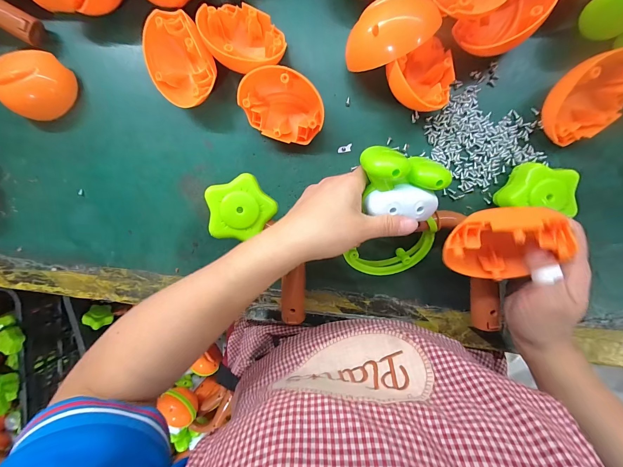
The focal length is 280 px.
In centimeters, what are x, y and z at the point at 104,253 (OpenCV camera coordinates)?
(-27.6, 2.7, 37.1)

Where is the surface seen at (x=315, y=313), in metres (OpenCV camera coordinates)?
(0.004, 0.099, 0.345)

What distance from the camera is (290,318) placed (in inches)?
12.60

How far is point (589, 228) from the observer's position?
0.313 m

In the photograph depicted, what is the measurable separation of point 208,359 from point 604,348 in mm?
725

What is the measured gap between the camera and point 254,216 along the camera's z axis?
26.7cm

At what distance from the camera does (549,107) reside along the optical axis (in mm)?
264

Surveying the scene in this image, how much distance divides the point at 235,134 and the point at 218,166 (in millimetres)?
45

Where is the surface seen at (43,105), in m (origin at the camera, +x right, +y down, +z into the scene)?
(-0.327, -0.157, 0.339)

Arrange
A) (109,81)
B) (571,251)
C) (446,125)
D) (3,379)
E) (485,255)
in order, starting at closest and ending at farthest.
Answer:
(571,251) → (485,255) → (446,125) → (109,81) → (3,379)

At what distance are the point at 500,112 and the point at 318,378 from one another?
0.325 metres

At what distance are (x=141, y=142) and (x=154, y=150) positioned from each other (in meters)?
0.020

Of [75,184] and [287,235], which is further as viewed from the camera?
[75,184]

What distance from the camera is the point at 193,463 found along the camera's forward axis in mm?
178

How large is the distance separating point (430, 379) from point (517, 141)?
0.261 meters

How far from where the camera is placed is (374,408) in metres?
0.181

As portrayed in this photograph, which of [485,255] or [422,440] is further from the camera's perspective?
[485,255]

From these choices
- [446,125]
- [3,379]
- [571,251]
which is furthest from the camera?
[3,379]

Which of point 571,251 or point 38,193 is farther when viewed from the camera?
point 38,193

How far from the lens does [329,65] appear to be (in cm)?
30.8

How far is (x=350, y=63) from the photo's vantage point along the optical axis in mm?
287

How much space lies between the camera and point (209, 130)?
339 mm
